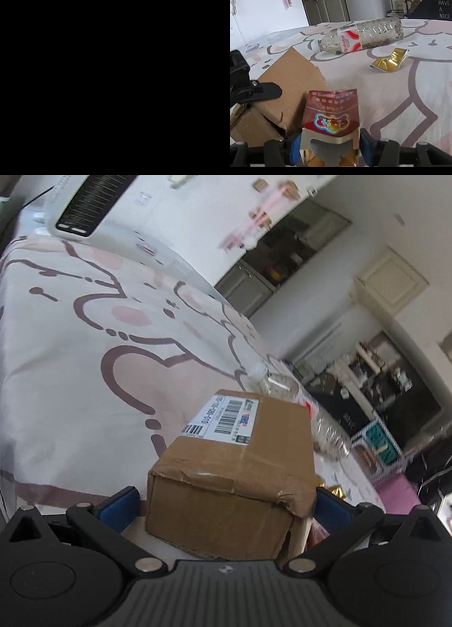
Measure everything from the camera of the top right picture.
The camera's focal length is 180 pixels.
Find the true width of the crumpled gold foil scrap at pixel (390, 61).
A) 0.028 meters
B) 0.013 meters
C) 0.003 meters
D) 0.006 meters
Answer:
A) 0.028 meters
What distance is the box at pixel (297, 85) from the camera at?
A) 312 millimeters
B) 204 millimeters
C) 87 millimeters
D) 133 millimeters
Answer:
B) 204 millimeters
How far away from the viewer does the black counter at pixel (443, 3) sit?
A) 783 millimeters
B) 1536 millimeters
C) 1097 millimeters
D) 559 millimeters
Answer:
B) 1536 millimeters
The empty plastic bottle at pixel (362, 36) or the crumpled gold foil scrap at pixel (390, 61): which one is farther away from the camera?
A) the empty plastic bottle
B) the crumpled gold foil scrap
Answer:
A) the empty plastic bottle
